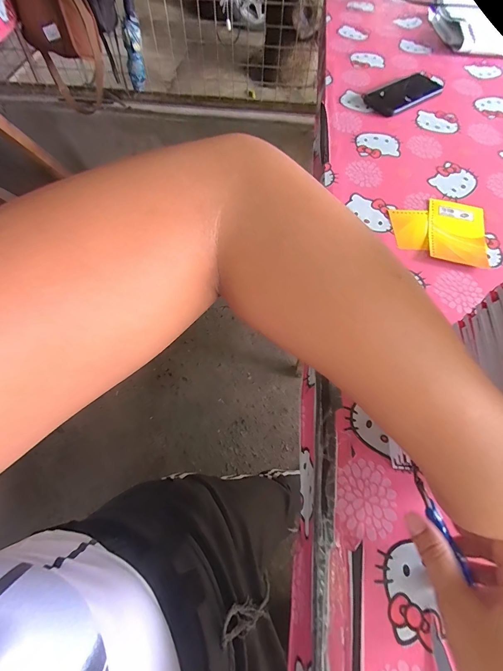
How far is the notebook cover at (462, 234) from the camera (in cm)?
46.2
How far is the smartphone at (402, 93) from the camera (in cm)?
63.7
